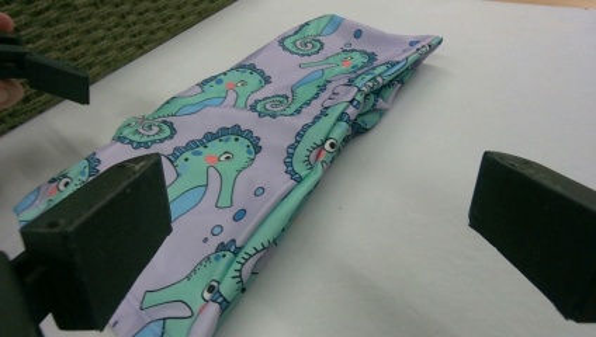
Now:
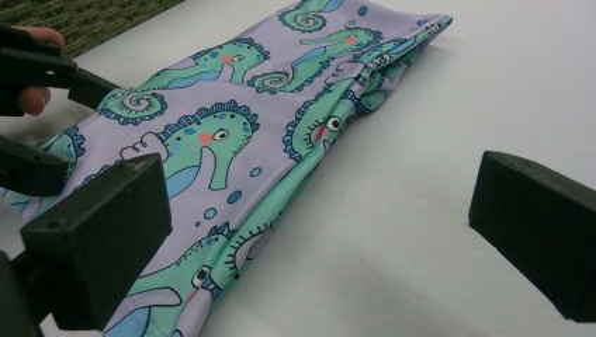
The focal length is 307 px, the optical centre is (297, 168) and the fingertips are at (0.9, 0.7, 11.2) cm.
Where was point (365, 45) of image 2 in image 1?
[360, 68]
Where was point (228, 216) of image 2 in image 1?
[234, 233]
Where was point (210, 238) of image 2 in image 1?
[217, 253]
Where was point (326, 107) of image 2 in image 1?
[324, 129]
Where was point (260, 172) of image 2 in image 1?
[263, 191]
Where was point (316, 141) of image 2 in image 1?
[315, 162]
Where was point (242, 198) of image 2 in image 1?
[247, 216]
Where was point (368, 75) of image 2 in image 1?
[362, 97]
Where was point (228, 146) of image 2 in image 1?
[233, 167]
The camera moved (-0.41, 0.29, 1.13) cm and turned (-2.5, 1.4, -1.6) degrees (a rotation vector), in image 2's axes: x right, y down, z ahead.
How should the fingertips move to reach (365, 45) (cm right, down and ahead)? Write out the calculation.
In image 1: (360, 68)
Lens distortion: small
Without the rotation = (360, 68) rotated by (2.5, -1.4, 1.6) degrees = (356, 55)
Parallax in y = 55 − 45 = 10 px
Pixels from centre = 55 − 168 = -113 px
Depth = (focal length × move down − pixels from centre × move ahead) ÷ parallax = (307 × 0.29 − (-113) × 1.13) ÷ 10 = (89.03 − (-127.69)) ÷ 10 = 216.72 ÷ 10 = 21.7 cm
Right of the camera = (x − centre x) × depth ÷ focal length = (365 − 297) × 21.7 ÷ 307 = 4.8 cm
Down from the camera = (y − centre y) × depth ÷ focal length = (45 − 168) × 21.7 ÷ 307 = -8.7 cm
Offset = (right, down, depth) − fingertips = (4.8, -8.7, 21.7) − (0.9, 0.7, 11.2) = (3.9, -9.4, 10.5) cm
Would closing now pinch that exact spot? no
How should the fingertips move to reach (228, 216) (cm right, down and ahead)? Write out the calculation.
In image 1: (234, 233)
Lens distortion: small
Without the rotation = (234, 233) rotated by (2.5, -1.4, 1.6) degrees = (225, 218)
Parallax in x = 225 − 228 = -3 px, too small to triangulate
Depth ≈ 14.2 cm
Right of the camera = (x − centre x) × depth ÷ focal length = (228 − 297) × 14.2 ÷ 307 = -3.2 cm
Down from the camera = (y − centre y) × depth ÷ focal length = (216 − 168) × 14.2 ÷ 307 = 2.2 cm
Offset = (right, down, depth) − fingertips = (-3.2, 2.2, 14.2) − (0.9, 0.7, 11.2) = (-4.1, 1.5, 3.0) cm
Would closing now pinch that exact spot? no
